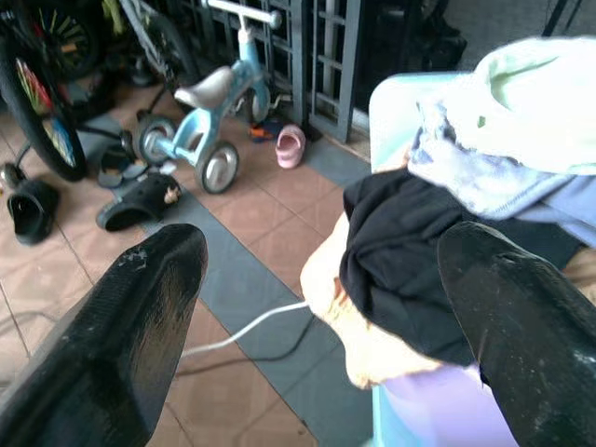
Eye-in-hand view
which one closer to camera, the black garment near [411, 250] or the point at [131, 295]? The point at [131, 295] is the nearer one.
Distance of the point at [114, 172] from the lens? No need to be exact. Its depth is about 121cm.
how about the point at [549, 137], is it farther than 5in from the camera yes
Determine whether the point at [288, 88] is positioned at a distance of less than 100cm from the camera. no
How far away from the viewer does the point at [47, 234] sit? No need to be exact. The point at [47, 234] sits about 109cm away.
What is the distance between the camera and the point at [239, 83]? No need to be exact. 122cm.
